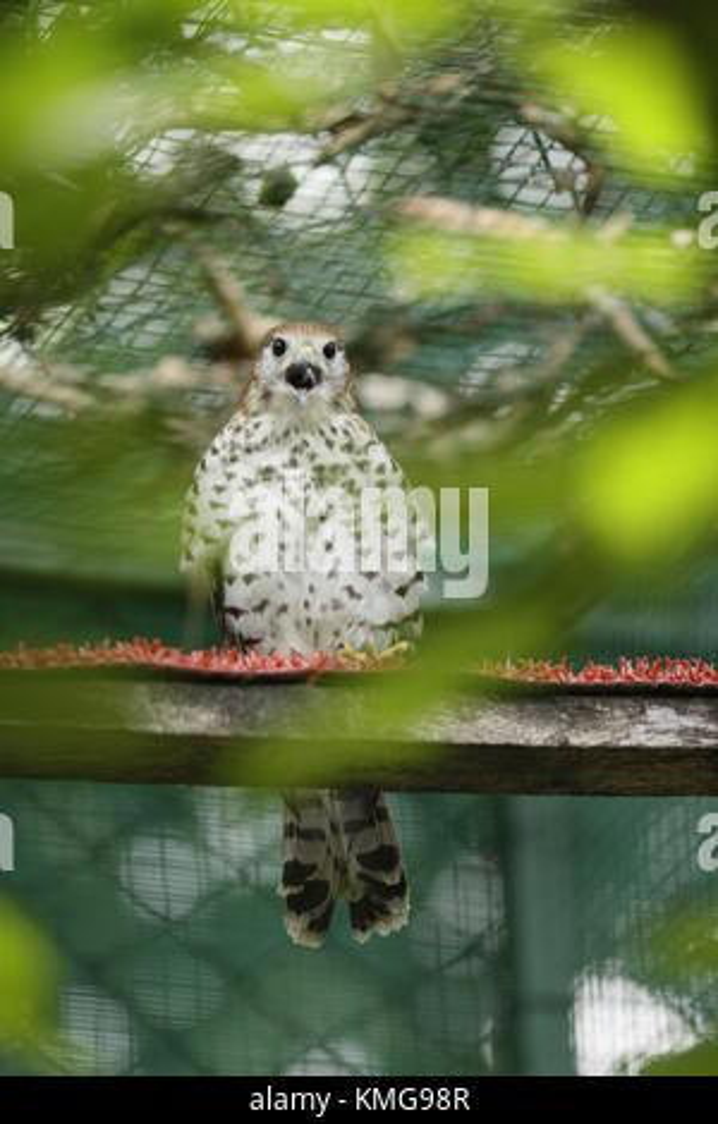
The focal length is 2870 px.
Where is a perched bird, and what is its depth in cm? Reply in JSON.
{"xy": [312, 591], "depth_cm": 116.7}
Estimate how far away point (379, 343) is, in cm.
119.8
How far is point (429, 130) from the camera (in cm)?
101.6
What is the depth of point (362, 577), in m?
1.166
